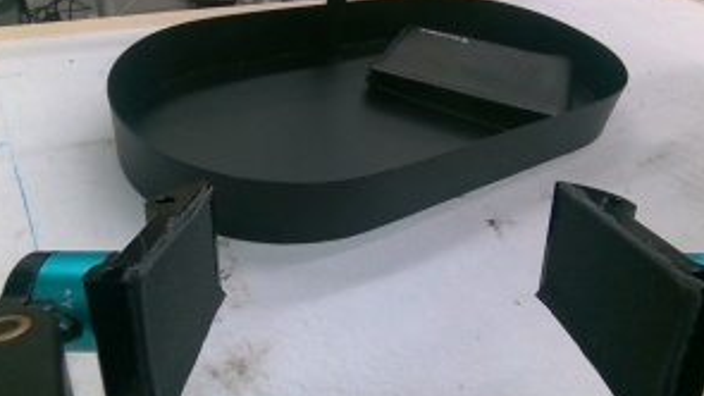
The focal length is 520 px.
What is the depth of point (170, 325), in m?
0.084
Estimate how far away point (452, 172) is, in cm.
22.6
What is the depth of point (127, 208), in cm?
21.1
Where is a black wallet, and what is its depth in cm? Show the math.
Pixel: (499, 87)
Edge pixels: (379, 61), (568, 99)
Apparent size = sqrt((568 - 379)^2 + (99 - 61)^2) = 193 px
Real size: about 11.3 cm
Depth = focal length * real size / apparent size = 520 * 11.3 / 193 = 30.4 cm
